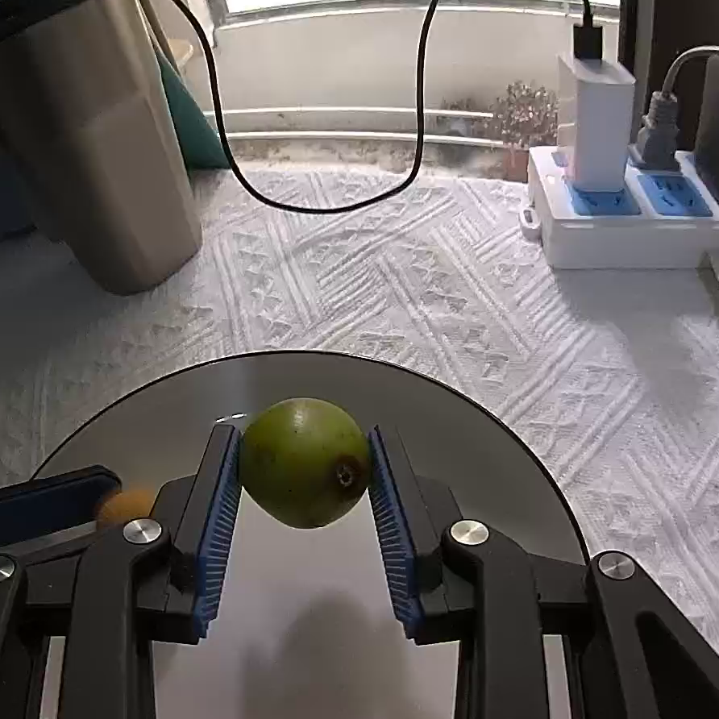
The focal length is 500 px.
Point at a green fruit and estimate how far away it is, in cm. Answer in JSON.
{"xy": [302, 459], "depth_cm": 10.6}
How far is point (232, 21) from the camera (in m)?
1.714
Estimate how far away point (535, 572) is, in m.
0.071
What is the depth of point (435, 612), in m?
0.065
